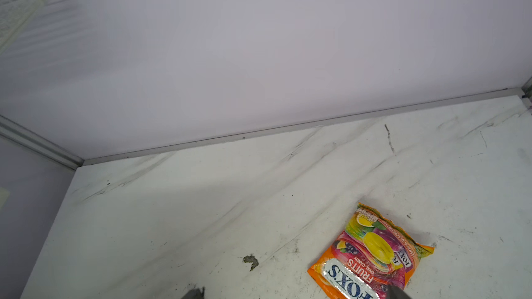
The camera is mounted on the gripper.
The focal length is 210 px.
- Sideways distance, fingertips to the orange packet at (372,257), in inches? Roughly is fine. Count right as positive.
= 5
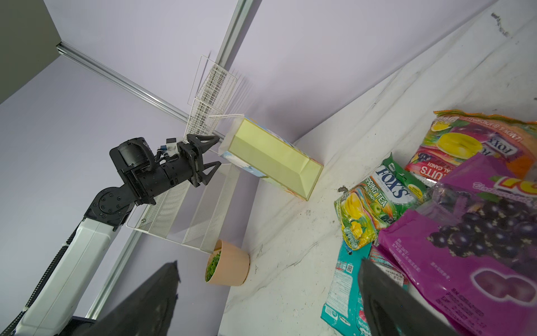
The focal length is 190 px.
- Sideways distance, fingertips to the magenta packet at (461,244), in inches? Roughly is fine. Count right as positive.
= 8
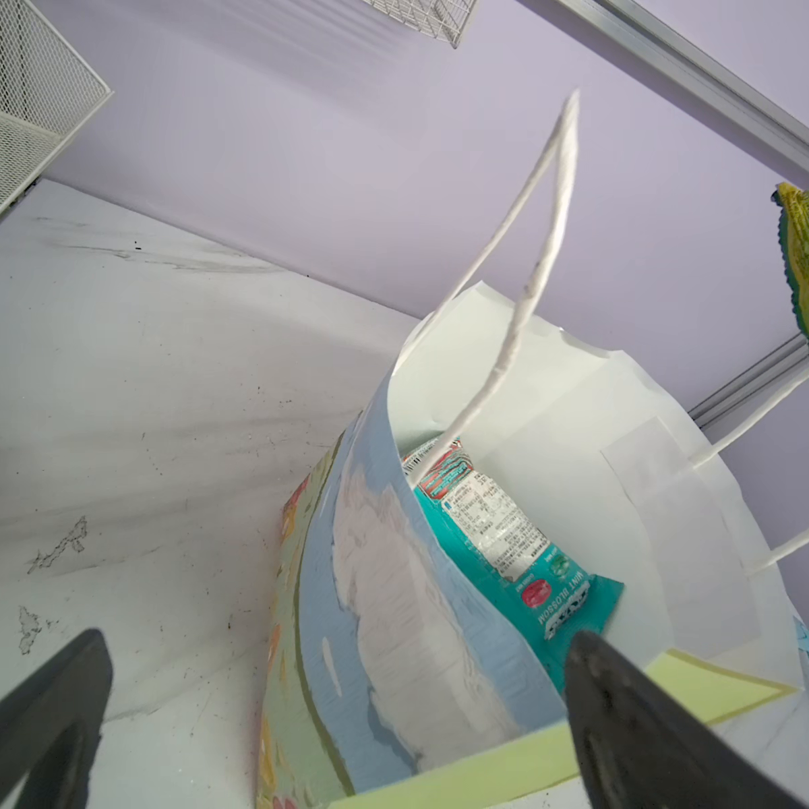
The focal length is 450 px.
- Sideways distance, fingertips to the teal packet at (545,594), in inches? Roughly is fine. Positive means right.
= 5
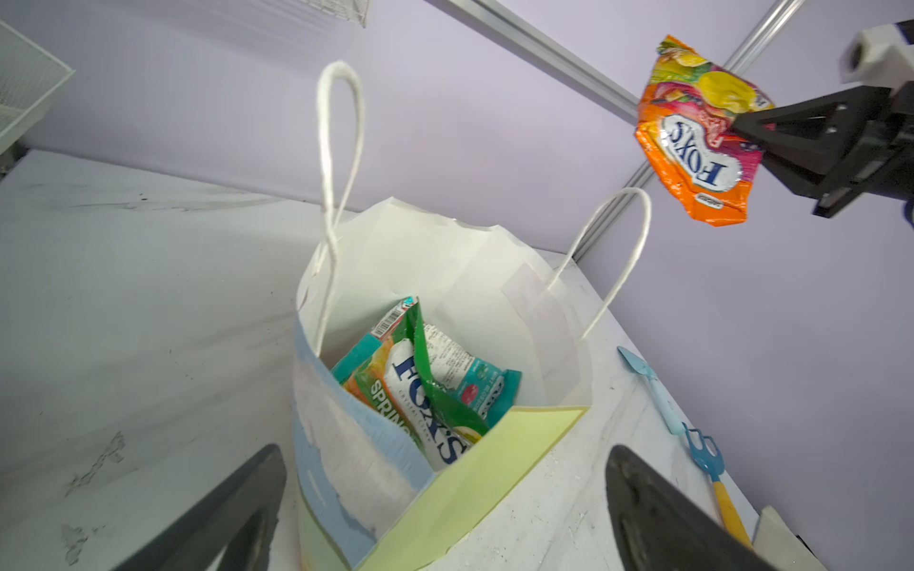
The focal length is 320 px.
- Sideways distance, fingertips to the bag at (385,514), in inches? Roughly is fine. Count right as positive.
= -1
